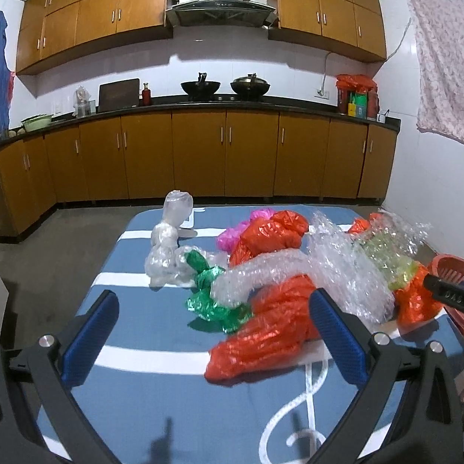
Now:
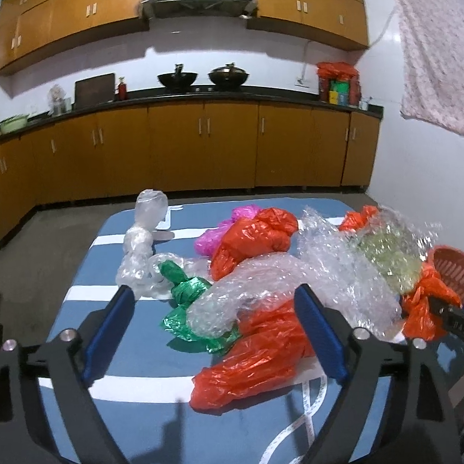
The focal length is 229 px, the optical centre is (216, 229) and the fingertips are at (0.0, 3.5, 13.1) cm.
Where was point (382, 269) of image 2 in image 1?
[379, 263]
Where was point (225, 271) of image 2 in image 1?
[242, 262]
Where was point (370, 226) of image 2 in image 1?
[371, 228]
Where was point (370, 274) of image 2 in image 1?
[368, 268]
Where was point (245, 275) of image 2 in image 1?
[259, 263]
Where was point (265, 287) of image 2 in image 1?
[276, 273]
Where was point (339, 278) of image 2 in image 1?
[341, 271]
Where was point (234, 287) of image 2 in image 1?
[249, 272]
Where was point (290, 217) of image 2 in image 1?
[301, 219]
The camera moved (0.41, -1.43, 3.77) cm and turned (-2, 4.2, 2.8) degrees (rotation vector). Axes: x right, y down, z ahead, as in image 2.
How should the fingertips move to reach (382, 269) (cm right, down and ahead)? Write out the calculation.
In image 1: (379, 263)
Lens distortion: significant, but it mostly cancels in the depth
Without the rotation = (379, 263) rotated by (2, -4.2, -2.8) degrees = (356, 246)
Parallax in x = 356 - 382 = -26 px
Pixels from centre = 356 - 216 = 140 px
Depth = (focal length * move right - pixels from centre * move ahead) / parallax = (229 * 0.41 - 140 * 3.77) / (-26) = (93.89 - 527.8) / (-26) = -433.91 / (-26) = 16.7 cm
Right of the camera ~ 15.3 cm
Down from the camera ~ 3.7 cm
Offset = (right, down, depth) - fingertips = (15.3, 3.7, 16.7) - (0.0, 3.5, 13.1) = (15.3, 0.2, 3.6) cm
Would the fingertips close on that exact spot? no
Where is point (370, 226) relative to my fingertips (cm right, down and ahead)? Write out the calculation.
In image 1: (371, 228)
Lens distortion: too large to triangulate
Depth ~ 20.0 cm
Right of the camera ~ 16.1 cm
Down from the camera ~ -0.3 cm
Offset = (right, down, depth) - fingertips = (16.1, -0.3, 20.0) - (0.0, 3.5, 13.1) = (16.1, -3.8, 6.9) cm
Would the fingertips close on that exact spot? no
